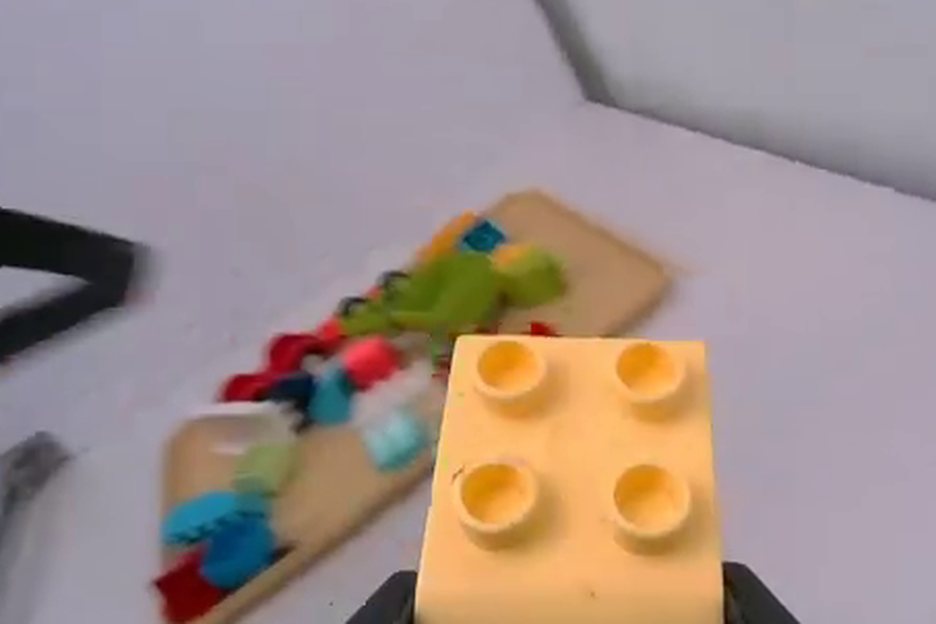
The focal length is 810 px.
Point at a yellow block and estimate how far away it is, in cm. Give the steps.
Position in the image: (571, 591)
Opposite edges: (421, 557), (719, 566)
Apparent size = √((719 - 421)² + (566 - 557)²) = 298 px
Real size ≈ 3.0 cm
Depth = focal length · real size / apparent size = 810 · 3.0 / 298 = 8.2 cm
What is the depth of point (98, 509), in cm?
66.0
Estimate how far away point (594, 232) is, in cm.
62.5
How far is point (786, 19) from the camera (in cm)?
53.2
